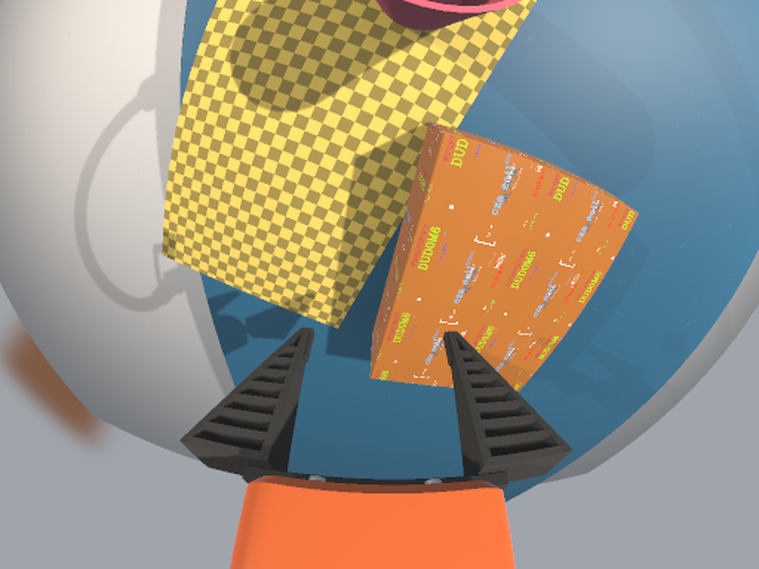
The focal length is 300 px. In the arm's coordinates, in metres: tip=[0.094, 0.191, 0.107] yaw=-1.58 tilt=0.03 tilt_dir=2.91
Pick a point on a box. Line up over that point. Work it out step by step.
Box: pixel (491, 260)
Where the gripper would land: (382, 232)
Error right in the image ≈ 0.071 m
Error up in the image ≈ 0.014 m, after correcting for the viewing angle (in raw pixels, the point is below the landing spot)
Image right, in the arm's axes = (cos(yaw), sin(yaw)) = (cos(-1.58), sin(-1.58)) = (-0.009, -1.000)
Image up, in the arm's axes = (-sin(yaw), cos(yaw)) = (1.000, -0.009)
Move = error right × image right + error up × image up = 0.071 × (-0.009, -1.000) + 0.014 × (1.000, -0.009) = (0.013, -0.071) m
Target = tip + move = (0.094, 0.191) + (0.013, -0.071) = (0.107, 0.120) m
Distance to move = √(0.013² + (-0.071)²) = 0.072 m
Lined up before the move (within 0.02 m)? 0.072 ≥ 0.02, so no
